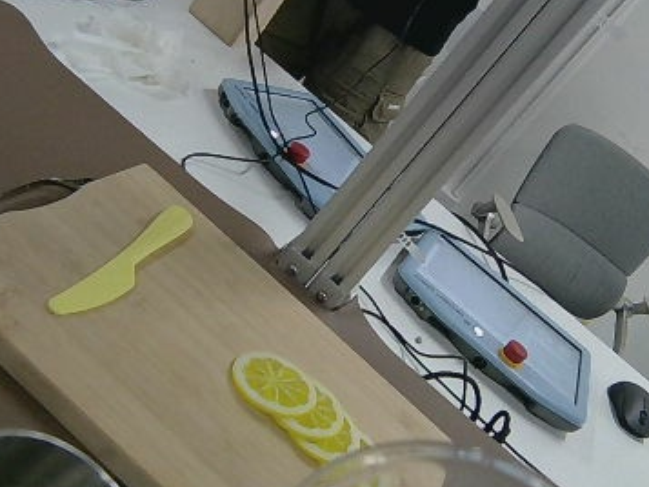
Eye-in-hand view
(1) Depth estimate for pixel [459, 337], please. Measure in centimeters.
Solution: 102.2 cm
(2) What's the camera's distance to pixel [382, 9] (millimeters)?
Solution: 1585 mm
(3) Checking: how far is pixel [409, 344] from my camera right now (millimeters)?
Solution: 974 mm
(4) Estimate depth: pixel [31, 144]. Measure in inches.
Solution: 24.7 in
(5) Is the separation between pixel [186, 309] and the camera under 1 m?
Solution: yes
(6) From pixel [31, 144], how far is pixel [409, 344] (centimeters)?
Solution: 50.6 cm
